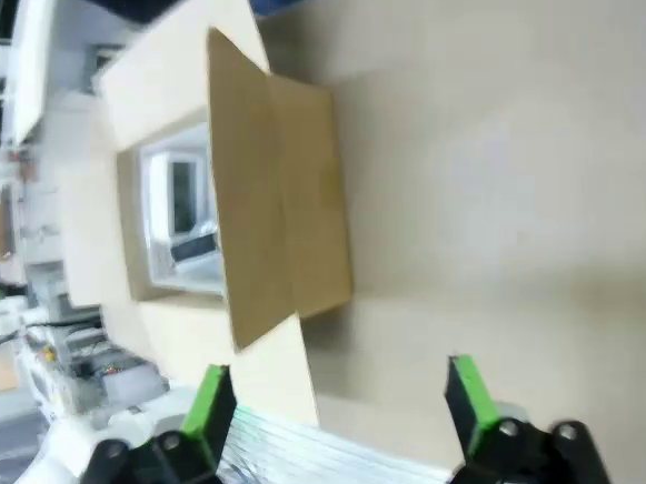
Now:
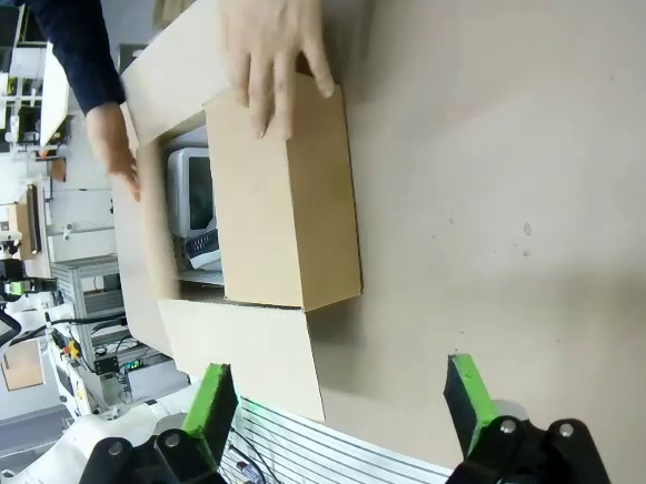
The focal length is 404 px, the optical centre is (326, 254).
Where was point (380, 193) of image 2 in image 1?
[374, 197]
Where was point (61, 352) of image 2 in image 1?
[36, 355]
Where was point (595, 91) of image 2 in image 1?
[592, 99]
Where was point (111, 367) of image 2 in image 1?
[87, 371]
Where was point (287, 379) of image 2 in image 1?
[281, 385]
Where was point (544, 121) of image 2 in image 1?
[541, 127]
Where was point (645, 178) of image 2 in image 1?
[639, 184]
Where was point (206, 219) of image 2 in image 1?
[189, 222]
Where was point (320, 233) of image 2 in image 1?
[315, 237]
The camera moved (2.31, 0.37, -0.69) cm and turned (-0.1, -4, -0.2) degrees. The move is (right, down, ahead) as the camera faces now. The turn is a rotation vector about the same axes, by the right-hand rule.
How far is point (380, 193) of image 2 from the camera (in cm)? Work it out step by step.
Same point in image 1: (374, 197)
Lens distortion: small
Without the rotation = (374, 197) rotated by (0.1, 4, 0.2) degrees = (403, 196)
Parallax in x = 403 − 380 = 23 px
Pixels from centre = 403 − 326 = 77 px
Depth = (focal length × move right − pixels from centre × move ahead) ÷ parallax = (404 × 2.31 − 77 × (-0.69)) ÷ 23 = (933.24 − (-53.13)) ÷ 23 = 986.37 ÷ 23 = 42.9 cm
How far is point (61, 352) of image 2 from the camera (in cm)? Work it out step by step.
Same point in image 1: (36, 355)
Lens distortion: too large to triangulate
Depth by eye ≈ 203.7 cm
